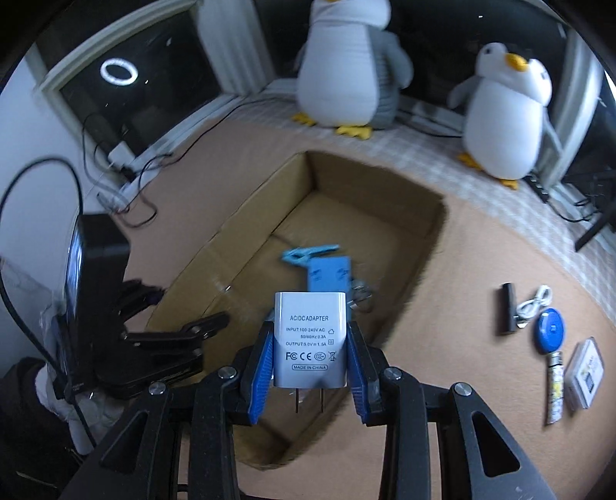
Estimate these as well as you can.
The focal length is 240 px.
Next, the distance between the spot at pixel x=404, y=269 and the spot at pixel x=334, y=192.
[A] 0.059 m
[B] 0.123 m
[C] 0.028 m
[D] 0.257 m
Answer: [B]
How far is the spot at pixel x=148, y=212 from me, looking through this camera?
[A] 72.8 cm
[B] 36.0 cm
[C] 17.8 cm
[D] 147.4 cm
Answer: [B]
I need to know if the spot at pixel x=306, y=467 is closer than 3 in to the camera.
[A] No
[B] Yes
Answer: [A]
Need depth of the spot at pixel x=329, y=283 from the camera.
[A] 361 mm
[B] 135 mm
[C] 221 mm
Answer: [C]
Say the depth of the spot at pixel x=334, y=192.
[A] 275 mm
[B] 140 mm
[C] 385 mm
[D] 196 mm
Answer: [A]
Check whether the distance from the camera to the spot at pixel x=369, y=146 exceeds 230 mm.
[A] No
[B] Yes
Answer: [B]
